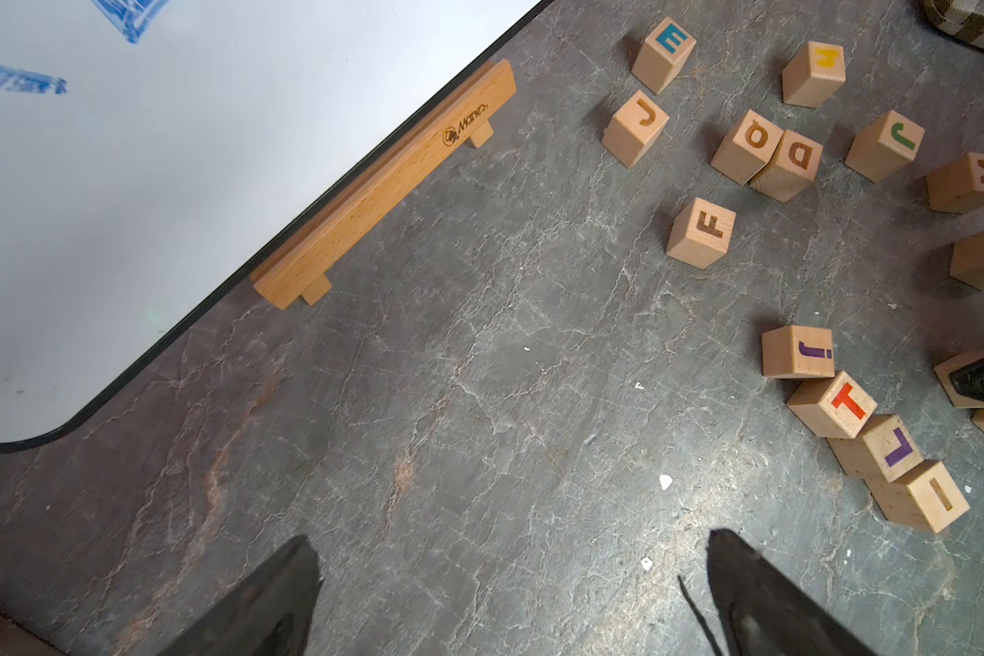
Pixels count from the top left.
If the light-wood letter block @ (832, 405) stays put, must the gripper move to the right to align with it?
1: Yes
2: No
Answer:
1: Yes
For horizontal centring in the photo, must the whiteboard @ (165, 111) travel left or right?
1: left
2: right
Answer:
2: right
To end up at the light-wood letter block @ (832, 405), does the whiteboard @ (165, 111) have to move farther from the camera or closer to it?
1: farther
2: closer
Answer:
1: farther
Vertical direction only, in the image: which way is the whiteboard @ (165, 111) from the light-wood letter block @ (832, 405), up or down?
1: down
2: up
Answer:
2: up
